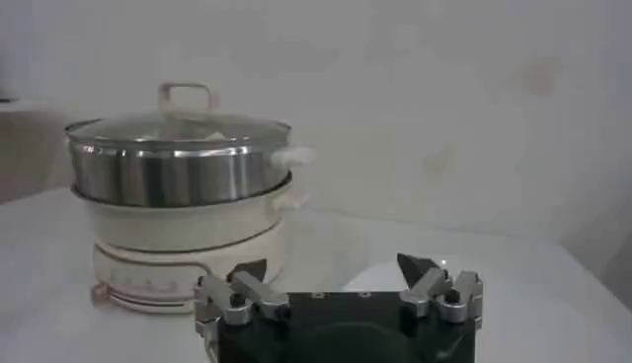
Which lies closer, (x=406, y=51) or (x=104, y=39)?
(x=406, y=51)

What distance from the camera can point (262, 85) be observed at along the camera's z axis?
72.0 centimetres

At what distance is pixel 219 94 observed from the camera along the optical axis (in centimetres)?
74.8

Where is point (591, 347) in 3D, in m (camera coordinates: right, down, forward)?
(0.318, 0.188, 0.372)

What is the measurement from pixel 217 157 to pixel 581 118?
63.1 centimetres

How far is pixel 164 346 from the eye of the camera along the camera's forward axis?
359 mm

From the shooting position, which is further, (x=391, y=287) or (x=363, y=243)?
(x=363, y=243)

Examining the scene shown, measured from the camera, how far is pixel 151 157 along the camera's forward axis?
32.5 cm

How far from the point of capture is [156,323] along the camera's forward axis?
0.392 m

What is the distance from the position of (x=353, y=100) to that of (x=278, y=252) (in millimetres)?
363

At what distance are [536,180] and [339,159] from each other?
0.391m

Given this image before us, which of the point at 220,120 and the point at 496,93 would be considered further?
the point at 496,93

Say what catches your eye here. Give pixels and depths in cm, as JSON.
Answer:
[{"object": "steamer", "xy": [179, 172], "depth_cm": 33.9}]

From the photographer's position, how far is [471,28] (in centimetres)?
57.7

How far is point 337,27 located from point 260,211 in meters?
0.433

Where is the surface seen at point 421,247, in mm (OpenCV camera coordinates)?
(192, 113, 599)

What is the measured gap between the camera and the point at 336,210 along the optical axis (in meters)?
0.741

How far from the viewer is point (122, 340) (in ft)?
1.195
